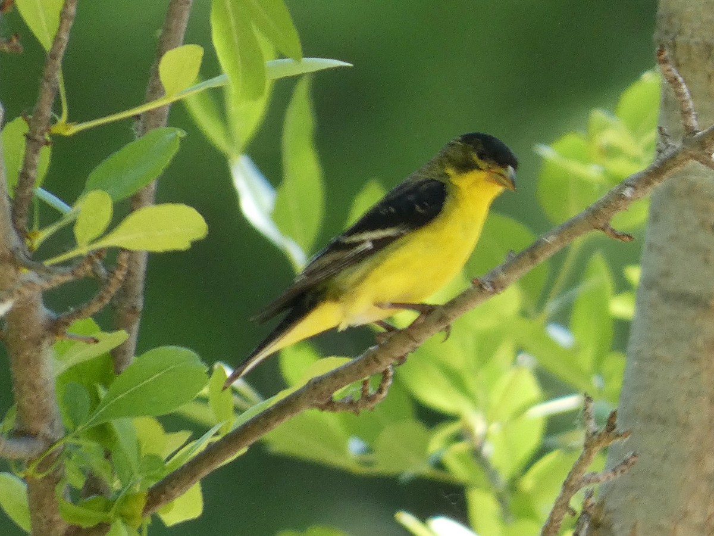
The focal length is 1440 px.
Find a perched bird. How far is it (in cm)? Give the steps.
Location: (395, 246)
Edges: (225, 386), (510, 152)
Size in the image = √((510 - 225)² + (386 - 152)²) = 369 px
True size ≈ 10.1 cm
Distance from the camera = focal length · true size / size in the image = 1440 · 10.1 / 369 = 39.4 cm
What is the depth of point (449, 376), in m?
0.359
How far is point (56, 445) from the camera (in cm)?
26.2
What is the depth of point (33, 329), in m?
0.259
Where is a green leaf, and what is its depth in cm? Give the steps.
Location: (300, 174)
Edges: (300, 81), (304, 249)
Size in the image = √((304 - 300)² + (249 - 81)²) = 168 px
True size ≈ 3.9 cm
Distance from the camera = focal length · true size / size in the image = 1440 · 3.9 / 168 = 33.4 cm
